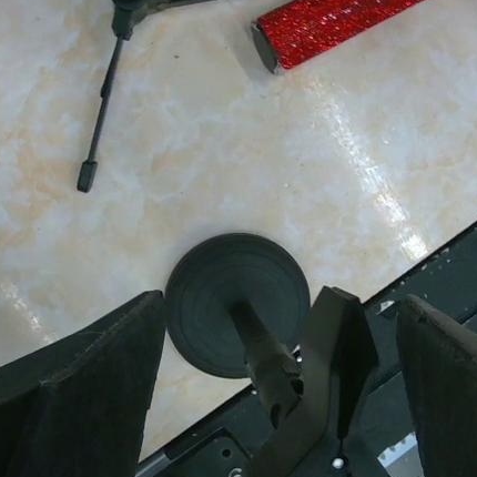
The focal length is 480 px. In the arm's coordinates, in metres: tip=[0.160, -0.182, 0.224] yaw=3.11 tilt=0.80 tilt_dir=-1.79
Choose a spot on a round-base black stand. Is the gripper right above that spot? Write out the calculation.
Round-base black stand: at (237, 270)
Where the gripper would land: (222, 248)
Offset right in the picture: about 0.012 m
Offset up in the picture: about -0.017 m
Picture right, in the arm's axes = (cos(yaw), sin(yaw)) = (cos(3.11), sin(3.11)) = (-1.000, 0.032)
Picture up, in the arm's axes = (-sin(yaw), cos(yaw)) = (-0.032, -1.000)
Move = offset right * picture right + offset up * picture up = 0.012 * (-1.000, 0.032) + (-0.017) * (-0.032, -1.000) = (-0.011, 0.017) m
New position = tip + move = (0.160, -0.182) + (-0.011, 0.017) = (0.149, -0.165) m
Length of the move = sqrt((-0.011)^2 + 0.017^2) = 0.02025 m
Lined up (within 0.02 m)? 0.02025 >= 0.02, so no
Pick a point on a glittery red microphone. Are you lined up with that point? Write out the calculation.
Glittery red microphone: at (352, 3)
Where the gripper would land: (222, 248)
Offset right in the picture: about 0.087 m
Offset up in the picture: about 0.167 m
Picture right, in the arm's axes = (cos(yaw), sin(yaw)) = (cos(3.11), sin(3.11)) = (-1.000, 0.032)
Picture up, in the arm's axes = (-sin(yaw), cos(yaw)) = (-0.032, -1.000)
Move = offset right * picture right + offset up * picture up = 0.087 * (-1.000, 0.032) + 0.167 * (-0.032, -1.000) = (-0.092, -0.164) m
New position = tip + move = (0.160, -0.182) + (-0.092, -0.164) = (0.068, -0.346) m
Length of the move = sqrt((-0.092)^2 + (-0.164)^2) = 0.188 m
Lined up (within 0.02 m)? 0.188 >= 0.02, so no
